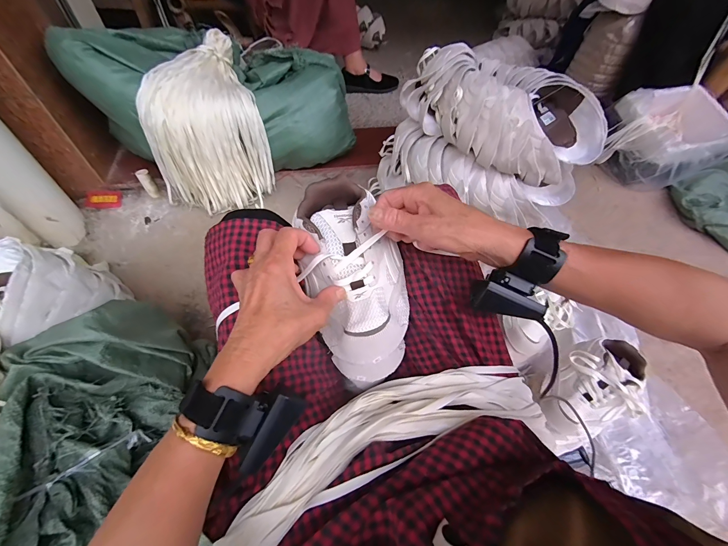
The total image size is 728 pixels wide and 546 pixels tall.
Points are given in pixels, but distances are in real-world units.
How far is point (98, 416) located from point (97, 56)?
72.1 cm

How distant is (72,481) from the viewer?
42.7 centimetres

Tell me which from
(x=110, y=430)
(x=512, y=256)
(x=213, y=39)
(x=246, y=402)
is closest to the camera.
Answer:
(x=246, y=402)

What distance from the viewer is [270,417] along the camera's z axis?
0.258 m

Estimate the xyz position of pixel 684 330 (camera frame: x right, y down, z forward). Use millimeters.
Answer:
(266, 48, 258)

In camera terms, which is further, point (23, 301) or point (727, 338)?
point (23, 301)

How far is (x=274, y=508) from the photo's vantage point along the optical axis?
0.896ft

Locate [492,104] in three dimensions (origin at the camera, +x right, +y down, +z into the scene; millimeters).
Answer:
(269, -352, 650)

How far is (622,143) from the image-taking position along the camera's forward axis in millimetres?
1009

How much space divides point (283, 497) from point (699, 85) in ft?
5.307

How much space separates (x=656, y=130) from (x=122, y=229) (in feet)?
5.130

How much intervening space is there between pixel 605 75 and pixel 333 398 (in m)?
1.429

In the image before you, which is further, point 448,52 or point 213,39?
point 213,39

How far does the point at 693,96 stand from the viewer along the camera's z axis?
1034mm

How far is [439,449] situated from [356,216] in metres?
0.243

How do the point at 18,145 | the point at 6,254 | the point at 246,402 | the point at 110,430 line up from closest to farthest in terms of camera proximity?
the point at 246,402
the point at 110,430
the point at 6,254
the point at 18,145

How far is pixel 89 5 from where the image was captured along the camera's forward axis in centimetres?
91.4

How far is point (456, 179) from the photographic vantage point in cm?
72.2

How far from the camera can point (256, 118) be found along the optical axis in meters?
0.762

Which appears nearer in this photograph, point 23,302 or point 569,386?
point 23,302

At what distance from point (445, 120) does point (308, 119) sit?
0.356 metres

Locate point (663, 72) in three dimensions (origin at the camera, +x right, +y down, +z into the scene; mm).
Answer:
(981, -658, 1017)

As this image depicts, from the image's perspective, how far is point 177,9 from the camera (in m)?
1.003
